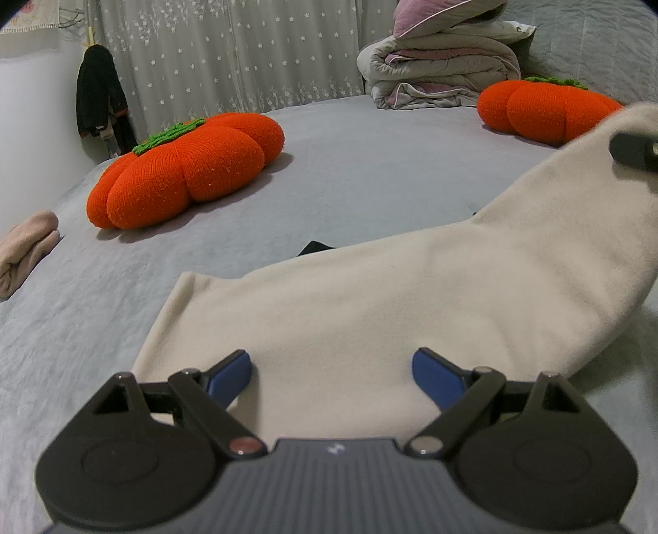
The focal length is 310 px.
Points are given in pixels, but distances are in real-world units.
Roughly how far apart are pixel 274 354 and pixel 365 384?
0.166ft

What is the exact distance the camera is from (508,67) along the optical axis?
0.686m

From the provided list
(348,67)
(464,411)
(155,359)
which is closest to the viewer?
(464,411)

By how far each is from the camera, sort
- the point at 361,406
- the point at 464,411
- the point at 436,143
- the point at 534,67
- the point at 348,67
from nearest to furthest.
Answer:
the point at 464,411 < the point at 361,406 < the point at 436,143 < the point at 534,67 < the point at 348,67

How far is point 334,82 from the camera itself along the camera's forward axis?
195.5 cm

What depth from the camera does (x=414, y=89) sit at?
76.7 centimetres

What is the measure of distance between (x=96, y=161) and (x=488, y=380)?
2896mm

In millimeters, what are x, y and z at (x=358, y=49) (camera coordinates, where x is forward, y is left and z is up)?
(1785, -169, 1733)

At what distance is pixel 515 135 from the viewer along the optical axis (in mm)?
498

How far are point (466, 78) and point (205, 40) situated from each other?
199.2cm

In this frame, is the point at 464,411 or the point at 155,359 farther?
the point at 155,359

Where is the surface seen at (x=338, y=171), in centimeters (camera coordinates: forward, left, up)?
(42.4, -0.4, 16.1)

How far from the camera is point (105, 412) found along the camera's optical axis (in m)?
0.066

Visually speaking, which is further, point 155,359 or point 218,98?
point 218,98

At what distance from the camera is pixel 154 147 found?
0.405m

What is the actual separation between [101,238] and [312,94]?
2106 mm

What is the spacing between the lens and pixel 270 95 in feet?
6.412

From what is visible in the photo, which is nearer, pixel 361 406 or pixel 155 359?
pixel 361 406

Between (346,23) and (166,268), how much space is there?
2332 mm

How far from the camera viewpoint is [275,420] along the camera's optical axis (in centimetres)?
13.2

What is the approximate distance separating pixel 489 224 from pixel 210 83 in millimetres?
2420

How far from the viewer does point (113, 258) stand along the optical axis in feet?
1.101

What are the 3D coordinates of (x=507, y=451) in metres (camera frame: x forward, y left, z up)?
(0.052, -0.037, -0.036)
